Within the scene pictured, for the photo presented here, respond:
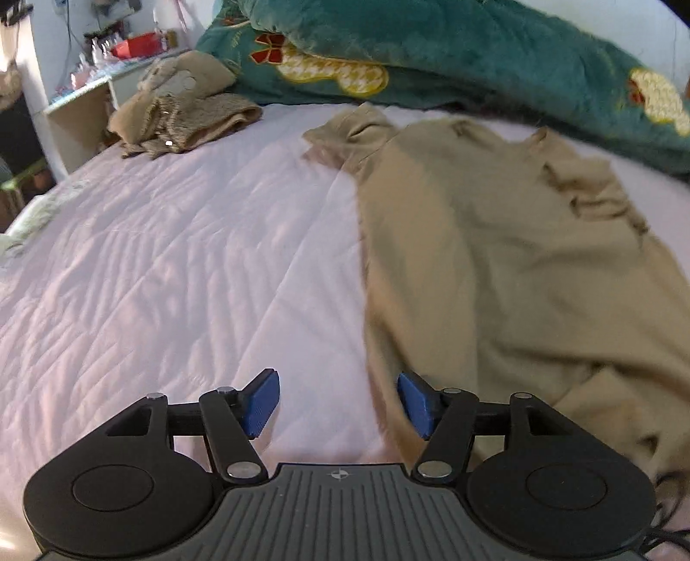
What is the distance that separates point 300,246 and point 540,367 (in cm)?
22.1

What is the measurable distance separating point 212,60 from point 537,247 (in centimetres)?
72.6

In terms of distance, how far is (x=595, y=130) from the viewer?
0.50 meters

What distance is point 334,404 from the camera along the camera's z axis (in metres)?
0.19

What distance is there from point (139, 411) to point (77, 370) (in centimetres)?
18.7

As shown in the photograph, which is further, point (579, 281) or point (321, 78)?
point (321, 78)

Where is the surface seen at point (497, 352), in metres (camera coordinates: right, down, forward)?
(0.109, 0.039, 0.205)

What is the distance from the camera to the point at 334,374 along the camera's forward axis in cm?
20.2

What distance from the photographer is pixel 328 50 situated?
1.587 ft

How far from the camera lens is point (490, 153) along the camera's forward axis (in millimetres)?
403

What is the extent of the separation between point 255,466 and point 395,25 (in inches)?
25.29

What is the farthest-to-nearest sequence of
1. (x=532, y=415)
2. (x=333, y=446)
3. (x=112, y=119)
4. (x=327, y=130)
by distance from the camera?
(x=112, y=119) > (x=327, y=130) > (x=333, y=446) > (x=532, y=415)

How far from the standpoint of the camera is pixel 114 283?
259mm

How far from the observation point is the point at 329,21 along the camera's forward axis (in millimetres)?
431

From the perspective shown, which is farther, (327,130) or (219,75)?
(219,75)

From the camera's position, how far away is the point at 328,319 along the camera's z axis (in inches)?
9.14

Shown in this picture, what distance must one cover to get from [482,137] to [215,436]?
516mm

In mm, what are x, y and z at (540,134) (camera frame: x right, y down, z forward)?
(359, -289, 447)

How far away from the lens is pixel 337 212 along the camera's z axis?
0.32 meters

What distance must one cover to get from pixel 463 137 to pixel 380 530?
507 millimetres

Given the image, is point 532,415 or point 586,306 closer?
point 532,415

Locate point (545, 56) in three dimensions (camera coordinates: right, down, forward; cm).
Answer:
(42.0, -49.0, 42.0)

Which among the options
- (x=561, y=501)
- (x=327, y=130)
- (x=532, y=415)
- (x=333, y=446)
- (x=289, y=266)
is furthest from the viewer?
(x=327, y=130)
